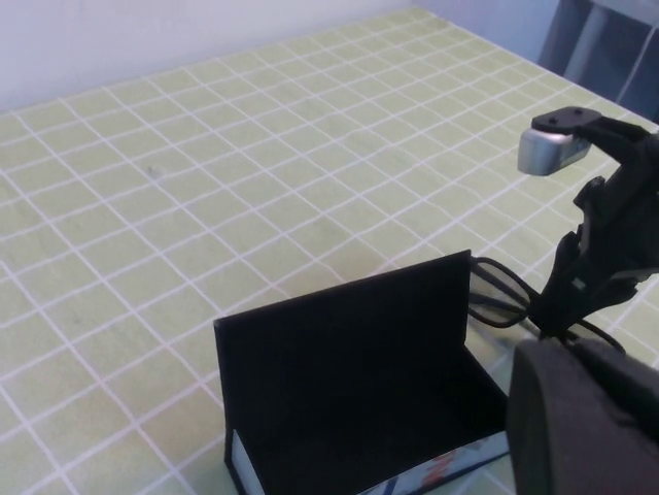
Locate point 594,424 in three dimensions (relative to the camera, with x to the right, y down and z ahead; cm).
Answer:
(3.4, 2.1, 7.9)

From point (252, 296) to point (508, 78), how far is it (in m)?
0.55

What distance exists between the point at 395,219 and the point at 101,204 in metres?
0.27

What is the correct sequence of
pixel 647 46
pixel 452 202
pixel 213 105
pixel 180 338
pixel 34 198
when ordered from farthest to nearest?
1. pixel 647 46
2. pixel 213 105
3. pixel 452 202
4. pixel 34 198
5. pixel 180 338

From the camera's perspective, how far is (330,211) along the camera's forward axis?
58.2cm

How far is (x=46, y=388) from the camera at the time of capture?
1.322ft

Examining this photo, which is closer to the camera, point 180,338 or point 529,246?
point 180,338

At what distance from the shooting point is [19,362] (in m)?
0.41

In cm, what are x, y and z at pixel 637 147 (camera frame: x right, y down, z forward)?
(17.9, -6.2, 36.0)

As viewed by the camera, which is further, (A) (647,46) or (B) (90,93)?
(A) (647,46)

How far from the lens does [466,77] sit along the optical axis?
2.763ft

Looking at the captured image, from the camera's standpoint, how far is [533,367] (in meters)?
0.10

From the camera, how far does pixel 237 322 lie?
1.068 ft

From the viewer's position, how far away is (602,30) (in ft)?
3.80

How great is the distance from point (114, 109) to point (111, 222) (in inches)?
7.27

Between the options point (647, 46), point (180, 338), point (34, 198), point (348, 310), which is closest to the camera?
point (348, 310)

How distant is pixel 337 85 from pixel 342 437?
509 mm

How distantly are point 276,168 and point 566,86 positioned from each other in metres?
0.47

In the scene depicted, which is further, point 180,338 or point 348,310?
point 180,338

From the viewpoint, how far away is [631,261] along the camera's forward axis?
380 millimetres

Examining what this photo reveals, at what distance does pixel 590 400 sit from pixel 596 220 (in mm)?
334

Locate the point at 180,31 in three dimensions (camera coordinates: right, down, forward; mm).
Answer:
(-165, -257, 715)

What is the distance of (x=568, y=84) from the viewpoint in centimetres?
86.5
